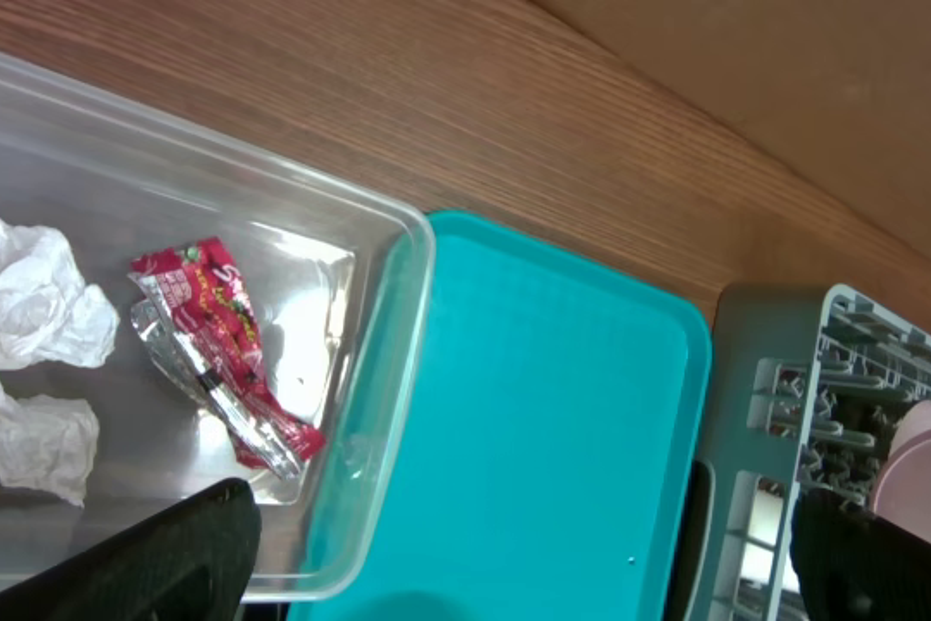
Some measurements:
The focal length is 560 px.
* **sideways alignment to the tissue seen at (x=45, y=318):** 22.8 centimetres left.
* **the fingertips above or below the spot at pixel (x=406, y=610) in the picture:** Above.
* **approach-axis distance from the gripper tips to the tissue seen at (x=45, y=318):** 16.3 centimetres.
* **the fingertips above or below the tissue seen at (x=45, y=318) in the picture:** Below.
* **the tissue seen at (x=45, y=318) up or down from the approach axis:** Down.
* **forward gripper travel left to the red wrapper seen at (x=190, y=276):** 19.3 centimetres.
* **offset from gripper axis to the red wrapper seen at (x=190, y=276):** 17.3 centimetres left, then 3.8 centimetres down.
